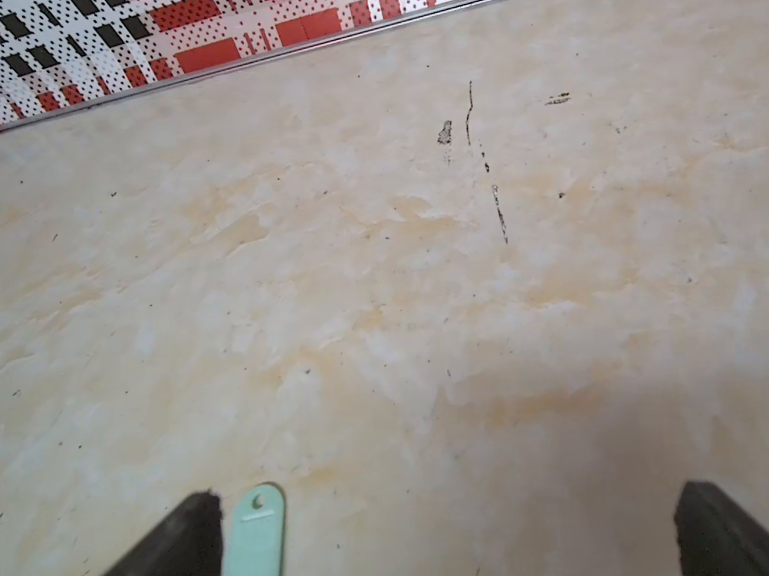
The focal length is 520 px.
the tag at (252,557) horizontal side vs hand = Left
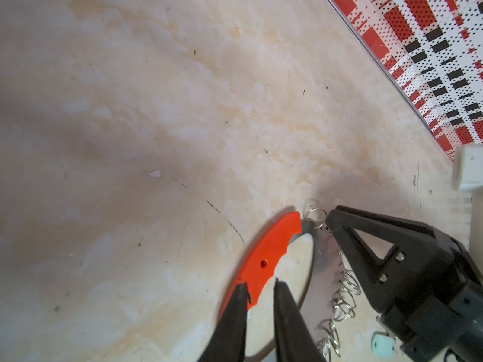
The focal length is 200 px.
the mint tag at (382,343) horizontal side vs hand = Right
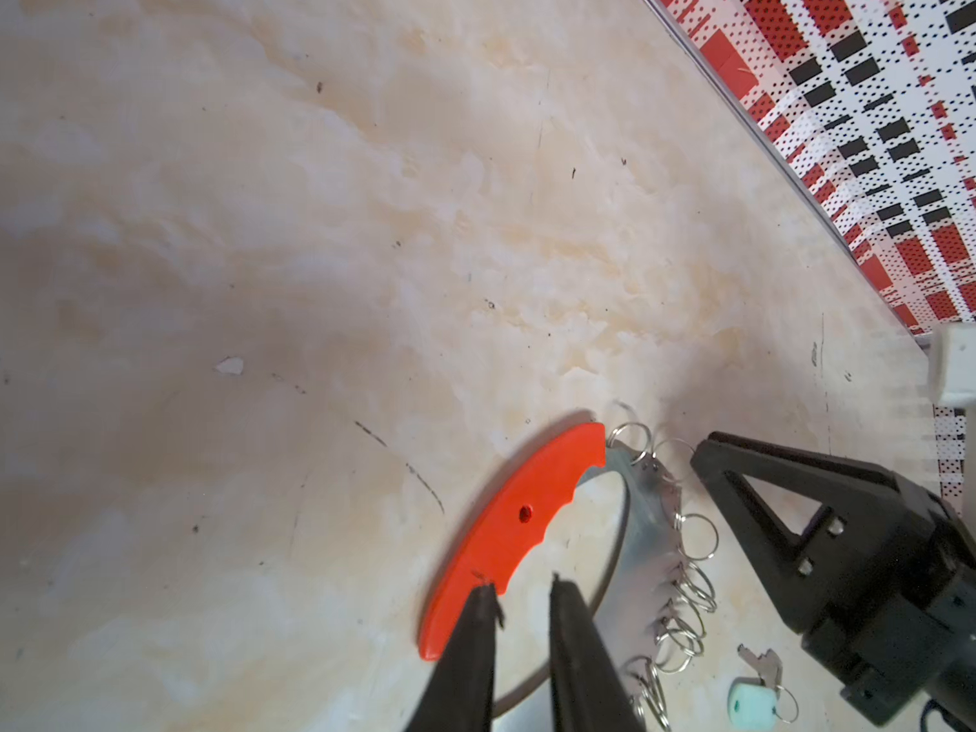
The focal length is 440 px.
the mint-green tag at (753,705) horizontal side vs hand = Right
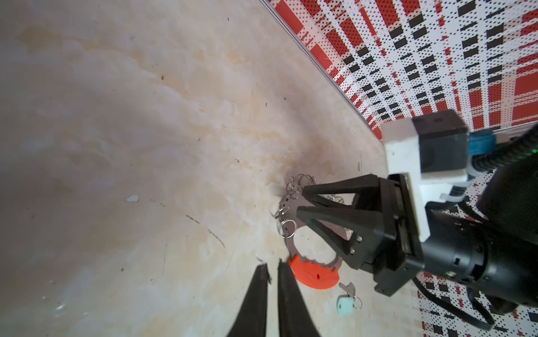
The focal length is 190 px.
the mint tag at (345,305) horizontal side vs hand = Right
